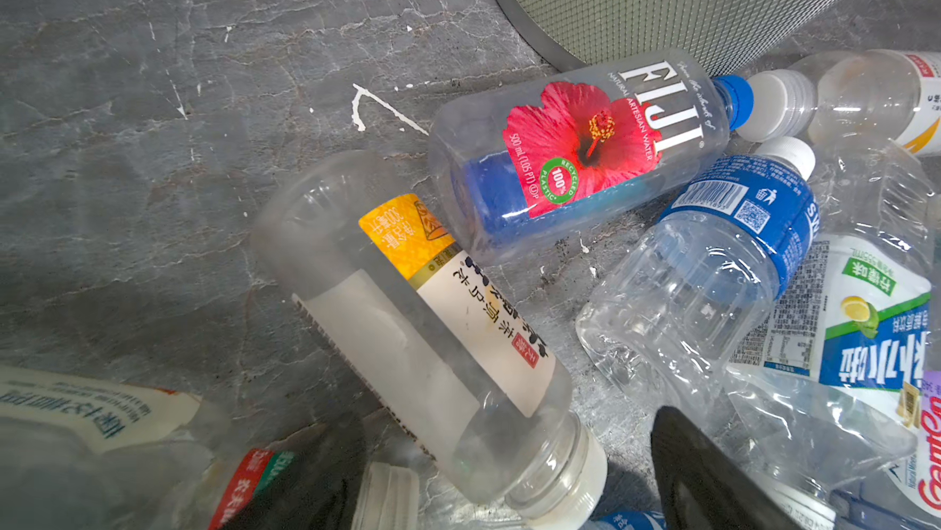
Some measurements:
Is `depth(the yellow-labelled bottle at column 436, row 324) - depth(the white-labelled bottle at column 907, row 98)` positive or negative? Format: JSON Answer: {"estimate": "negative"}
Moving the center of a region of interest from the white-labelled bottle at column 907, row 98 over to the red-flowered bottle at column 580, row 149, is the horizontal move to the right or left? Format: JSON Answer: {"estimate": "left"}
Which way, right or left, is the wrong direction to pan the camera to centre the white-labelled bottle at column 907, row 98? Format: JSON Answer: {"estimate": "left"}
If the image were rotated 90 degrees clockwise, would the yellow-labelled bottle at column 436, row 324 be above or below the red-flowered bottle at column 580, row 149? Format: JSON Answer: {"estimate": "above"}
Suppose we store range-from-camera for the white-labelled bottle at column 907, row 98 and the red-flowered bottle at column 580, row 149. Which gets the maximum of the two ranges, the red-flowered bottle at column 580, row 149 or the white-labelled bottle at column 907, row 98? Format: JSON Answer: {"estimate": "the white-labelled bottle"}
